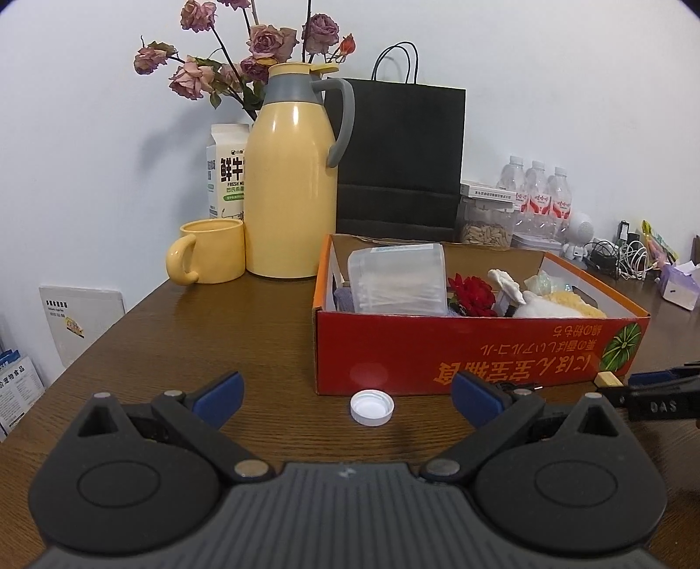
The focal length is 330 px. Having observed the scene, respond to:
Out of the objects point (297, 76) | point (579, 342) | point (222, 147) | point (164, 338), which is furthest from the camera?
point (222, 147)

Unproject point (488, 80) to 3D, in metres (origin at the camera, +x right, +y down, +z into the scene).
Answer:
(0.312, -0.474, 0.568)

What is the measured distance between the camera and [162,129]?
0.61 metres

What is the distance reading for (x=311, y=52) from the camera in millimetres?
416

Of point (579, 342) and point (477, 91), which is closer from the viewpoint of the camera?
point (579, 342)

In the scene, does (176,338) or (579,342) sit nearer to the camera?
(579,342)

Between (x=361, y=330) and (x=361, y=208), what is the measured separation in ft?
1.32

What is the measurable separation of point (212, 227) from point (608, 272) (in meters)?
0.88

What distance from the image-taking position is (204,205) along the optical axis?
679 mm

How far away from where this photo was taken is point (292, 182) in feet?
1.36

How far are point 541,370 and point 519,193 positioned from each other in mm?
513

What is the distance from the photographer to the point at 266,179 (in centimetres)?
41.3

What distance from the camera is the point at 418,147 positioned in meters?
0.53

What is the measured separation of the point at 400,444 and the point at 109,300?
921 mm

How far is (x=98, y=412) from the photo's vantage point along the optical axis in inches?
2.78

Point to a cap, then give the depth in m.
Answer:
[372, 407], 0.215 m

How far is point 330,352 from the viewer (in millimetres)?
219

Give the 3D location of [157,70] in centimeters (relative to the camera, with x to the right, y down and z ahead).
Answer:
(-45.9, -53.4, 54.9)
